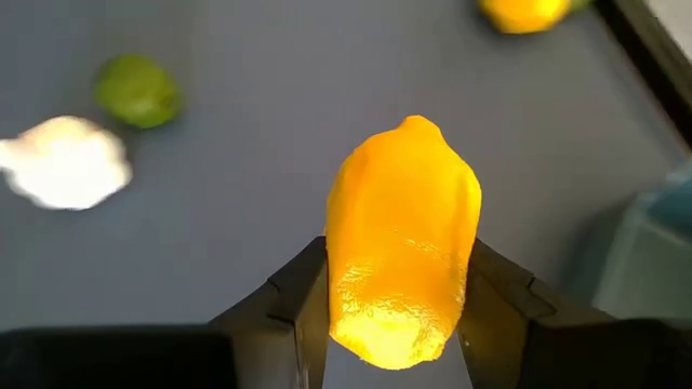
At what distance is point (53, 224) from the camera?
0.237 meters

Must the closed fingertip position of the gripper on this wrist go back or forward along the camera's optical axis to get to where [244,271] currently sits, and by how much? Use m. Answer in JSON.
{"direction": "forward", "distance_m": 0.131}

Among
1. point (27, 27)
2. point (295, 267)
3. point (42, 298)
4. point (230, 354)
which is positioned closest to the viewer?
point (230, 354)

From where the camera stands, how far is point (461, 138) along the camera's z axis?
0.273m

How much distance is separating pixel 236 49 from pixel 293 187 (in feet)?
0.397

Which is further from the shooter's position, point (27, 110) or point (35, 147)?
point (27, 110)

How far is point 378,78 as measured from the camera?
27.9 cm

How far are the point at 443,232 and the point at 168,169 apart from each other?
8.75 inches

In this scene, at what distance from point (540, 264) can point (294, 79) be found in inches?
9.06

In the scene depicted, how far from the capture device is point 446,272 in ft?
0.289

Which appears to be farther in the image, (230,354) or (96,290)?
(96,290)

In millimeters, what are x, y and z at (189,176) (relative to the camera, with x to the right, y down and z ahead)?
(-110, -15, 251)

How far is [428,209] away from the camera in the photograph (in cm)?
9.4

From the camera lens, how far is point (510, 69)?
0.290 m

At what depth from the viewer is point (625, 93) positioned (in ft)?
0.957

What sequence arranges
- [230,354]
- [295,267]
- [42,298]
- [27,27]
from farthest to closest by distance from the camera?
[27,27] > [42,298] > [295,267] > [230,354]

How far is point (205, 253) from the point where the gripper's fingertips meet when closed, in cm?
16.9

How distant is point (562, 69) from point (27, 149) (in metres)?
0.384

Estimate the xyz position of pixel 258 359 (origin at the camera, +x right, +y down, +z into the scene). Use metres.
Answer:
(-0.011, 0.021, 0.045)

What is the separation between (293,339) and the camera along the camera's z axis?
0.201 ft

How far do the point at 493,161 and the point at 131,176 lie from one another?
0.267 m

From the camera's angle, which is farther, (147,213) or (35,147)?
(147,213)

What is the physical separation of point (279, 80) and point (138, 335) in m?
0.260

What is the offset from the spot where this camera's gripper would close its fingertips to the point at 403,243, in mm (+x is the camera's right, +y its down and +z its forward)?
(5, -7, -18)

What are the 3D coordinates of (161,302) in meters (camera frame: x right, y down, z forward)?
(-0.120, 0.069, 0.232)

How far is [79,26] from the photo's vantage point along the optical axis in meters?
0.270

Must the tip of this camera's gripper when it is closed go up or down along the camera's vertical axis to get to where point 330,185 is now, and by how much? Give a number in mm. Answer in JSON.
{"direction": "up", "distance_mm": 27}
